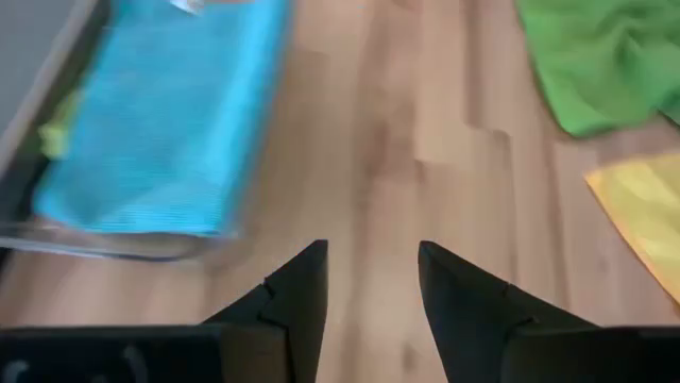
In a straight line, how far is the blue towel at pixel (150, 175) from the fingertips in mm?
186
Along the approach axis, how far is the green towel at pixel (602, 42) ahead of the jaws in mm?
284
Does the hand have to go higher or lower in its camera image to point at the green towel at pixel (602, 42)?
up
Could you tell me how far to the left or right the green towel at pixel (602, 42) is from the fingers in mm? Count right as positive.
254
